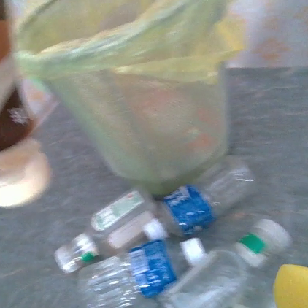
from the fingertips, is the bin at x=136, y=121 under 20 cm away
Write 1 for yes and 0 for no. 0
